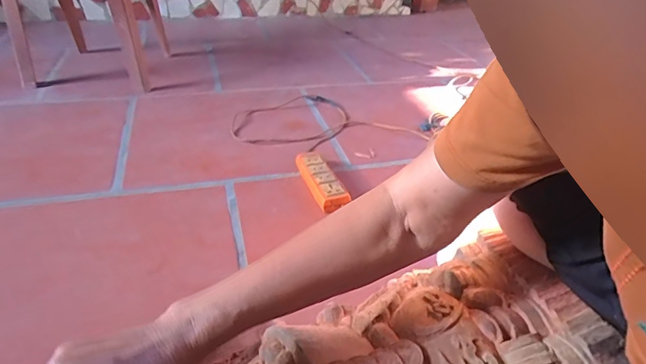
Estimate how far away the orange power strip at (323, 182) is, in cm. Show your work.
Edge pixels: (301, 152), (339, 208)
Physical size: about 14.6 cm
Apparent size = sqrt((339 - 301)^2 + (208 - 152)^2) = 68 px
Focal length: about 440 px
Distance = focal length * physical size / apparent size = 440 * 14.6 / 68 = 94.5 cm
